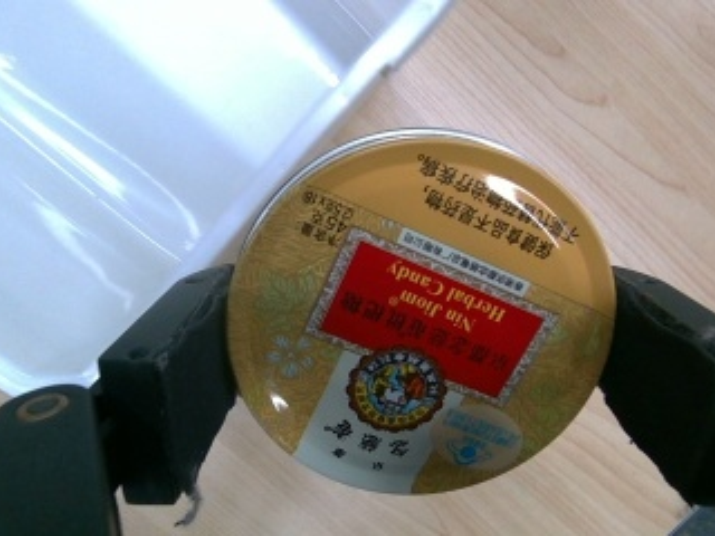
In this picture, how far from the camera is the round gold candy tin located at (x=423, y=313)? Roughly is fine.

About 8 cm.

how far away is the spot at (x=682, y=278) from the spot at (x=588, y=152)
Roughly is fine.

About 9 cm.

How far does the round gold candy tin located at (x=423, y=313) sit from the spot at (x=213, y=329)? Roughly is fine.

About 3 cm.

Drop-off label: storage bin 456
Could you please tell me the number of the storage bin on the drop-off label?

Bin 456

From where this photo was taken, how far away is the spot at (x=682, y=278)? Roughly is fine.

About 26 cm.

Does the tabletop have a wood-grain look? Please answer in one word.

Yes

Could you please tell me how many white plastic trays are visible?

One tray

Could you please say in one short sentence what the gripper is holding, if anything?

The gripper is holding a round gold tin of Nin Jiom herbal candy.

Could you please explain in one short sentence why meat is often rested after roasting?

Resting lets the juices settle back into the meat so that it stays moist when cut.

